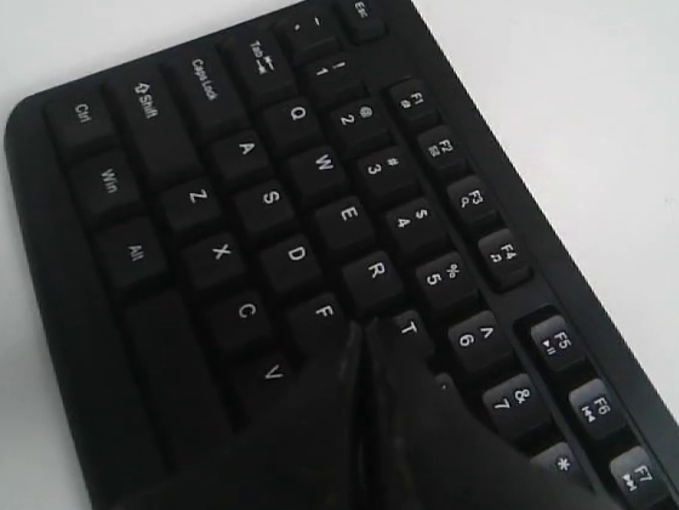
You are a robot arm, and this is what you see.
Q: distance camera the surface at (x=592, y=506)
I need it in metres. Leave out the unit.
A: 0.056
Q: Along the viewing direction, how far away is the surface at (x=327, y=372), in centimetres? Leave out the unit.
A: 9.3
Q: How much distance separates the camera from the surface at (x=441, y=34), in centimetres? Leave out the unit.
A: 22.2
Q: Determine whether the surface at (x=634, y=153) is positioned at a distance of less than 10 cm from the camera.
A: No
